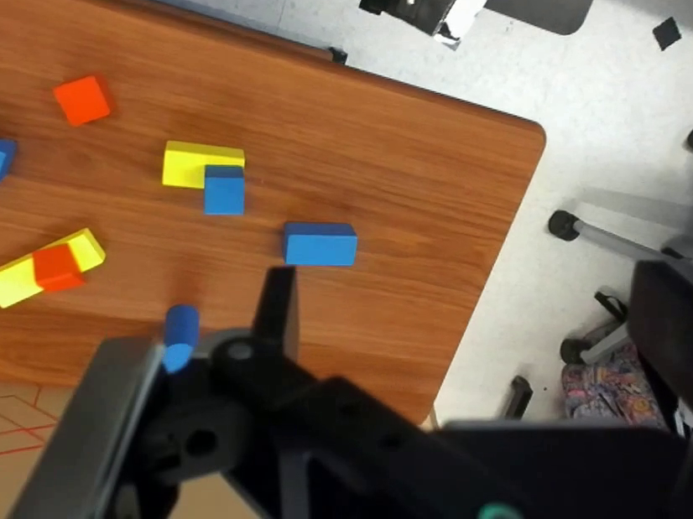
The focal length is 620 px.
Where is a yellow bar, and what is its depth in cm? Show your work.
Position in the image: (189, 157)
Edges: (201, 188), (206, 145)
Size in pixels = √((206 - 201)² + (188 - 145)²) = 43 px
Actual size ≈ 3.3 cm
Depth = focal length · actual size / size in pixels = 620 · 3.3 / 43 = 47.6 cm
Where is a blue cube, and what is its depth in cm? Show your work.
Position in the image: (319, 243)
Edges: (283, 243), (356, 245)
Size in pixels = √((356 - 283)² + (245 - 243)²) = 73 px
Actual size ≈ 6.1 cm
Depth = focal length · actual size / size in pixels = 620 · 6.1 / 73 = 51.8 cm
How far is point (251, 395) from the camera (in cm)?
10.2
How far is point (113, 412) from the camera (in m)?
0.10
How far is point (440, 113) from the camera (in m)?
0.52
